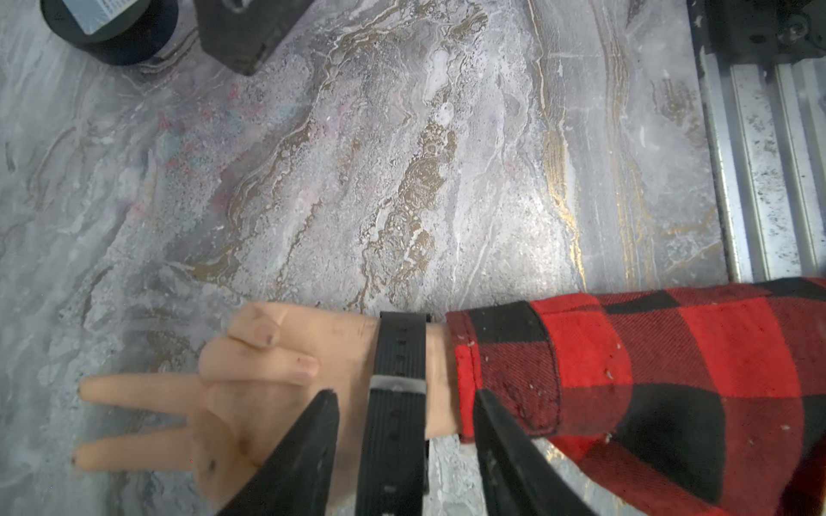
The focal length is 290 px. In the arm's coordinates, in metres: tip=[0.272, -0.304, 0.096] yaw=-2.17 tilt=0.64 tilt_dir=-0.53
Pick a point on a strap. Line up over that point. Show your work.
Strap: pixel (391, 471)
Going straight down, the gripper lands at: (408, 395)
Offset right in the picture ~ -0.005 m
Offset up in the picture ~ -0.019 m
Picture right, in the arm's axes = (cos(yaw), sin(yaw)) = (cos(-2.17), sin(-2.17)) = (-0.564, -0.826)
Picture up, in the arm's axes = (-sin(yaw), cos(yaw)) = (0.826, -0.564)
Move = offset right * picture right + offset up * picture up = -0.005 * (-0.564, -0.826) + (-0.019) * (0.826, -0.564) = (-0.013, 0.015) m
New position = tip + move = (0.272, -0.304) + (-0.013, 0.015) = (0.259, -0.289) m
Length of the move = sqrt((-0.013)**2 + 0.015**2) = 0.01985 m
Lined up before the move (within 0.02 m)? 0.01985 < 0.02, so yes
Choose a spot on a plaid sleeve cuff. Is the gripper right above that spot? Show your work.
Plaid sleeve cuff: pixel (503, 350)
Going straight down, the gripper lands at: (408, 395)
Offset right in the picture ~ 0.039 m
Offset up in the picture ~ 0.013 m
Picture right, in the arm's axes = (cos(yaw), sin(yaw)) = (cos(-2.17), sin(-2.17)) = (-0.564, -0.826)
Picture up, in the arm's axes = (-sin(yaw), cos(yaw)) = (0.826, -0.564)
Move = offset right * picture right + offset up * picture up = 0.039 * (-0.564, -0.826) + 0.013 * (0.826, -0.564) = (-0.011, -0.040) m
New position = tip + move = (0.272, -0.304) + (-0.011, -0.040) = (0.261, -0.344) m
Length of the move = sqrt((-0.011)**2 + (-0.040)**2) = 0.041 m
Lined up (within 0.02 m)? 0.041 >= 0.02, so no
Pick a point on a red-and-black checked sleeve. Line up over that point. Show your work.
Red-and-black checked sleeve: pixel (672, 385)
Going straight down, the gripper lands at: (408, 395)
Offset right in the picture ~ 0.109 m
Offset up in the picture ~ 0.000 m
Picture right, in the arm's axes = (cos(yaw), sin(yaw)) = (cos(-2.17), sin(-2.17)) = (-0.564, -0.826)
Picture up, in the arm's axes = (-sin(yaw), cos(yaw)) = (0.826, -0.564)
Move = offset right * picture right + offset up * picture up = 0.109 * (-0.564, -0.826) + 0.000 * (0.826, -0.564) = (-0.061, -0.090) m
New position = tip + move = (0.272, -0.304) + (-0.061, -0.090) = (0.211, -0.394) m
Length of the move = sqrt((-0.061)**2 + (-0.090)**2) = 0.109 m
Lined up before the move (within 0.02 m)? 0.109 >= 0.02, so no
